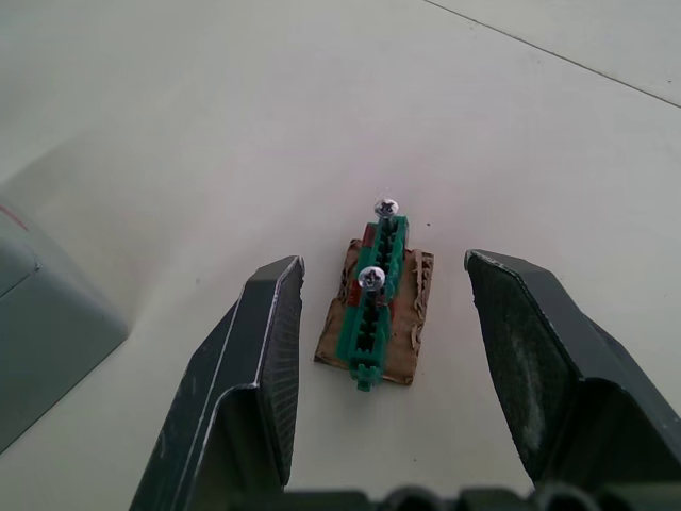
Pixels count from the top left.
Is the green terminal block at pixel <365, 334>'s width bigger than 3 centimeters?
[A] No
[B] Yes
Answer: [A]
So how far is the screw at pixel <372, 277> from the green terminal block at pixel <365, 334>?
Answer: 1.5 centimeters
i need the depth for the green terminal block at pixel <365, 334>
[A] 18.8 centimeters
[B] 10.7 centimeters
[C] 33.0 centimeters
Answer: [B]
